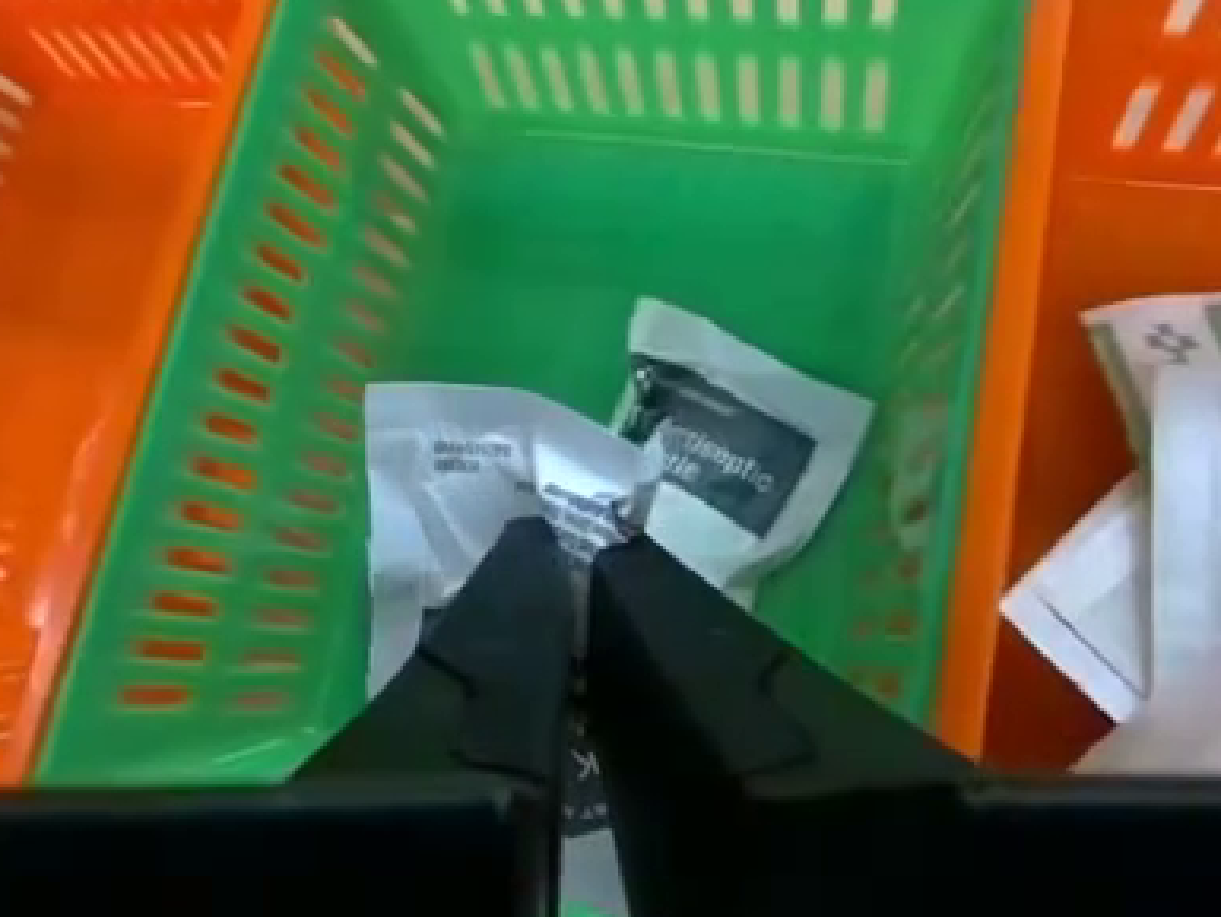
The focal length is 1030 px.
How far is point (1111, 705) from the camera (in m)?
0.132
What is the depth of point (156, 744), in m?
0.155
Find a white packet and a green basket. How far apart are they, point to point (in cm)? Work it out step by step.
White packet: pixel (753, 429), depth ≈ 17.0 cm
Green basket: pixel (639, 77), depth ≈ 18.2 cm
Difference in the image plane ≈ 6.4 cm
Depth difference = 18.2 - 17.0 = 1.2 cm
Total distance = √(difference in the image plane² + depth difference²) = √(6.4² + 1.2²) = 6.5 cm
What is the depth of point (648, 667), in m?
0.074
